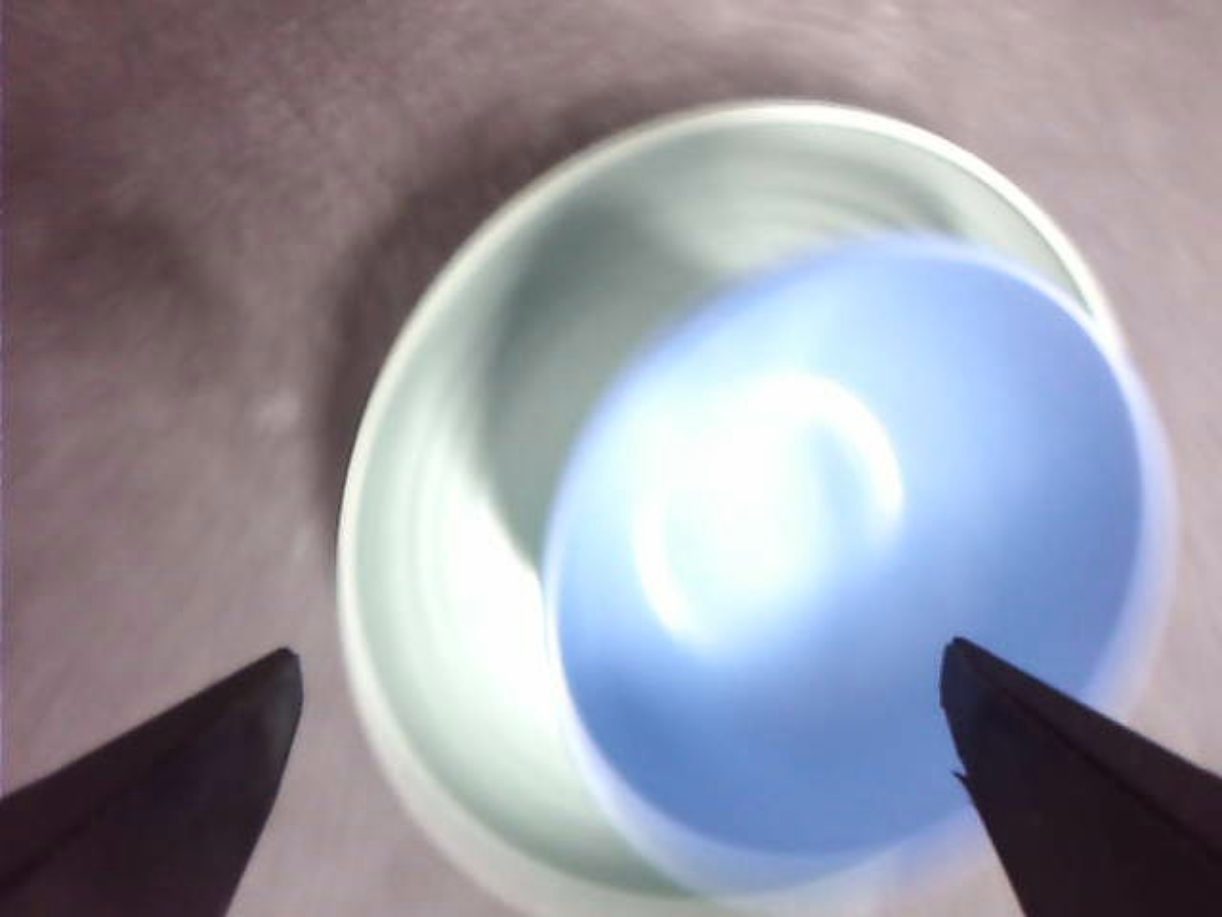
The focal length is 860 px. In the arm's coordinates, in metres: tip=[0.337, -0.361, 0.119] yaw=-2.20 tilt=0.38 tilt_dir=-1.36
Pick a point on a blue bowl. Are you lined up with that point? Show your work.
Blue bowl: at (888, 453)
Spot straight below the gripper: (560, 583)
Offset right in the image ≈ 0.089 m
Offset up in the image ≈ 0.023 m
Image right, in the arm's axes = (cos(yaw), sin(yaw)) = (cos(-2.20), sin(-2.20)) = (-0.589, -0.808)
Image up, in the arm's axes = (-sin(yaw), cos(yaw)) = (0.808, -0.589)
Move = offset right · image right + offset up · image up = 0.089 · (-0.589, -0.808) + 0.023 · (0.808, -0.589) = (-0.034, -0.085) m
Goal = tip + move = (0.337, -0.361) + (-0.034, -0.085) = (0.303, -0.446) m
Distance to move = √((-0.034)² + (-0.085)²) = 0.092 m
Lined up (within 0.02 m)? 0.092 ≥ 0.02, so no
